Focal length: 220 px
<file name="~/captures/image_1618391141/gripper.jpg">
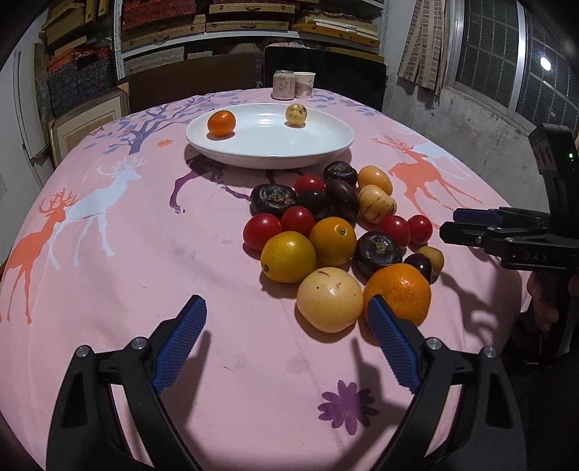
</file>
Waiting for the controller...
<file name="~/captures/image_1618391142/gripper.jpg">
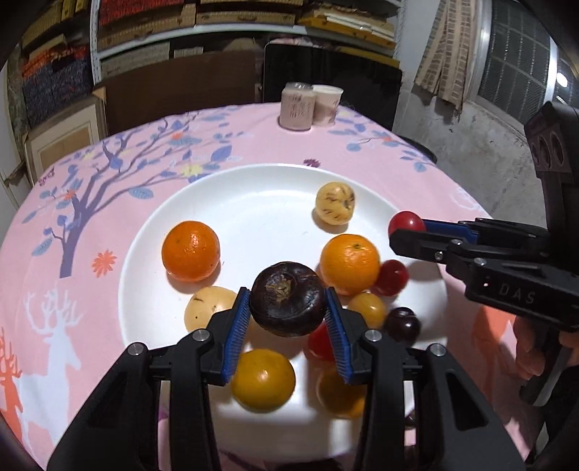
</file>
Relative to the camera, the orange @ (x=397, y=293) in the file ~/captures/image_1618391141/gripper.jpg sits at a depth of 12 centimeters.
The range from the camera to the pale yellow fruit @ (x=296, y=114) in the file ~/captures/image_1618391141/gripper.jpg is 35 centimeters.
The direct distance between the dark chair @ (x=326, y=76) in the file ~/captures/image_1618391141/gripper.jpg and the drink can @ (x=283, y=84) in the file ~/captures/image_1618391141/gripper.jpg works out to 101 centimeters.
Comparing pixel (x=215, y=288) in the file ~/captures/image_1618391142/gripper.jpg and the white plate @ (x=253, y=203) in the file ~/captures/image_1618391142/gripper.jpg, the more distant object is the white plate @ (x=253, y=203) in the file ~/captures/image_1618391142/gripper.jpg.
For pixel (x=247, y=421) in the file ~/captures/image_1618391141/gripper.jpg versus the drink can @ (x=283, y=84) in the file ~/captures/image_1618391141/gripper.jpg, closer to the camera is pixel (x=247, y=421) in the file ~/captures/image_1618391141/gripper.jpg.
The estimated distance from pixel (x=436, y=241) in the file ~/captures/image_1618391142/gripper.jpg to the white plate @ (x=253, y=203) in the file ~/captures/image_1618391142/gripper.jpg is 17 centimeters.
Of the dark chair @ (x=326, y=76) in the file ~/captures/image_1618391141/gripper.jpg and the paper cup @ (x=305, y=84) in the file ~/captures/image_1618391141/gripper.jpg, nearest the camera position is the paper cup.
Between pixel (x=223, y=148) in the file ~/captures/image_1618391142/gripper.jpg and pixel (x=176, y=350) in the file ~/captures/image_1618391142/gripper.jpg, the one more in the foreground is pixel (x=176, y=350) in the file ~/captures/image_1618391142/gripper.jpg.
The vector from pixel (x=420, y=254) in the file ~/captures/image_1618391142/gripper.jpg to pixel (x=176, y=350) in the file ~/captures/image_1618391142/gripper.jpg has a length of 13 centimeters.
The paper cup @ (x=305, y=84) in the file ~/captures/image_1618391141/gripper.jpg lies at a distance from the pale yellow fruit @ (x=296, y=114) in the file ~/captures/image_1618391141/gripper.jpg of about 31 centimeters.
